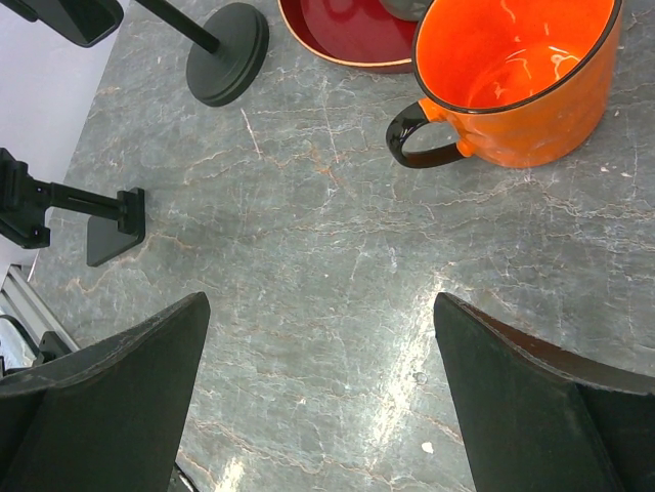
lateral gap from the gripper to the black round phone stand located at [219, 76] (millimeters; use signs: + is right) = -105
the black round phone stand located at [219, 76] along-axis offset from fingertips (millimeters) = 318
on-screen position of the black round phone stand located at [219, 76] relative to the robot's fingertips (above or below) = above
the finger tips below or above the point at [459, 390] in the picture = above
